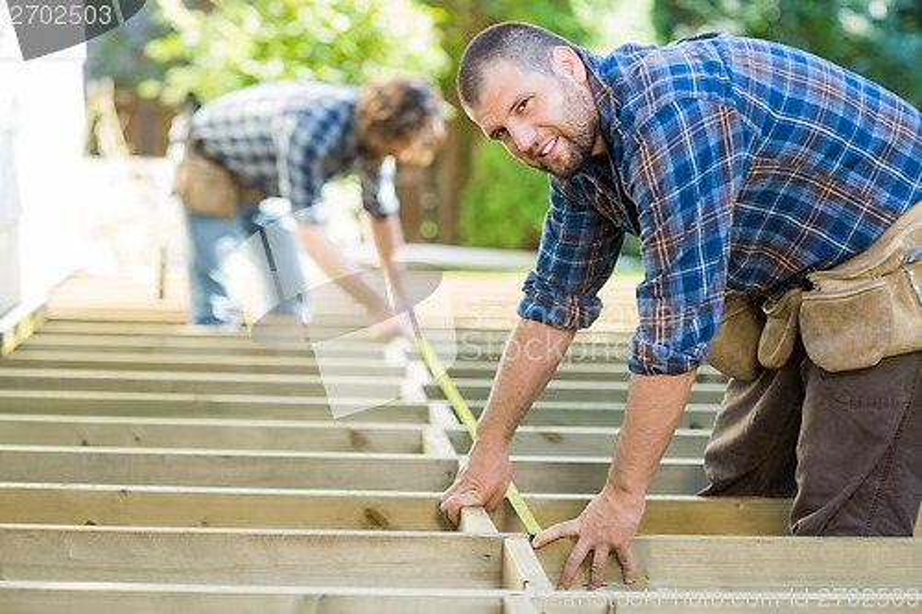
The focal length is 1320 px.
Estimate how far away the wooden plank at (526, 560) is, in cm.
231.6
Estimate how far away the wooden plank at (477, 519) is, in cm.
266.2
